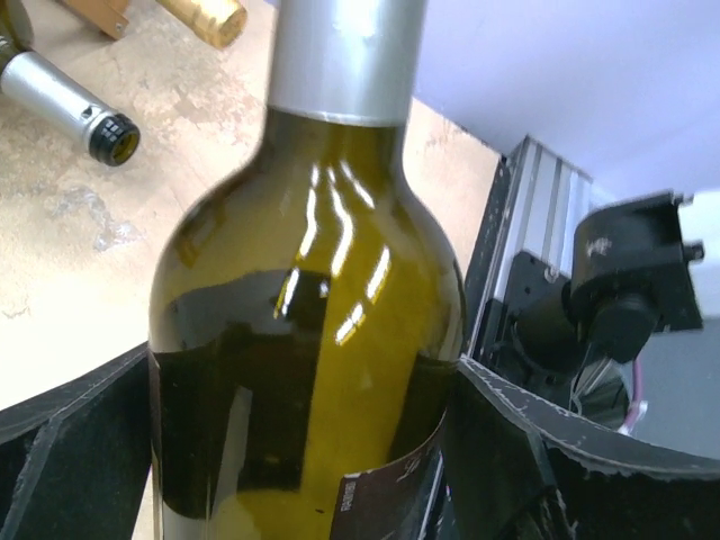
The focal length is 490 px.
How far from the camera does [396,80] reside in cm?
9.0

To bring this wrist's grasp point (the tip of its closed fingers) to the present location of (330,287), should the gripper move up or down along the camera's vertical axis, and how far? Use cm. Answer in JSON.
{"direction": "up", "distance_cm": 2.2}

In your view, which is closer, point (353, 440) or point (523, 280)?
point (353, 440)

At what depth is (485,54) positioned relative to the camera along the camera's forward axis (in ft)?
1.82

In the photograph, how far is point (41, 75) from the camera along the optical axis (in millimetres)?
240

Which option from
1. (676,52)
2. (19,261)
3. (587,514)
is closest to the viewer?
(587,514)

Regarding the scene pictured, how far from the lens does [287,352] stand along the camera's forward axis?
0.293 feet

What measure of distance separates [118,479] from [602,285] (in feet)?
0.96

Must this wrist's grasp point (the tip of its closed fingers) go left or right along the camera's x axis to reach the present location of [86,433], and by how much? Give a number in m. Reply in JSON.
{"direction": "left", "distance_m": 0.035}

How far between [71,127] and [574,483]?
271mm

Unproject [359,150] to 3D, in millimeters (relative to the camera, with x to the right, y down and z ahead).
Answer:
(0, -22, 91)

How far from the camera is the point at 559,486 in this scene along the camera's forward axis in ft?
0.24

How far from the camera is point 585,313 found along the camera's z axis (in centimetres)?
33.0

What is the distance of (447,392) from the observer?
116 millimetres

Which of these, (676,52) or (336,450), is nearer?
(336,450)

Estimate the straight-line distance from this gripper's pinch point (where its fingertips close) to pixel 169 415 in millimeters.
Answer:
49

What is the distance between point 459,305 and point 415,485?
0.146 ft

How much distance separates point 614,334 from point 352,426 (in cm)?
27.6

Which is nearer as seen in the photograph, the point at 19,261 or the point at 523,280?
the point at 19,261

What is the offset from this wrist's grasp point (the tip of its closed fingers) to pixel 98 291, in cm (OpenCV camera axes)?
(-14.4, -1.1, 14.1)

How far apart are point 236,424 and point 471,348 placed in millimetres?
333

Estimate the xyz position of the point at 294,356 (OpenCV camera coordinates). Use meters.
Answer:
(-0.012, 0.016, 0.090)

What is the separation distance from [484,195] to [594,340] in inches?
8.99

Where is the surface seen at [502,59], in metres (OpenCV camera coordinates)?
(0.157, -0.235, 0.553)

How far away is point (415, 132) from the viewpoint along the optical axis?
1.727 feet

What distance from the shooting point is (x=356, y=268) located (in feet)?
0.30

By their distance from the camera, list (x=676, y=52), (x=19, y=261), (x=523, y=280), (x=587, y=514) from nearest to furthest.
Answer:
(x=587, y=514) < (x=19, y=261) < (x=523, y=280) < (x=676, y=52)
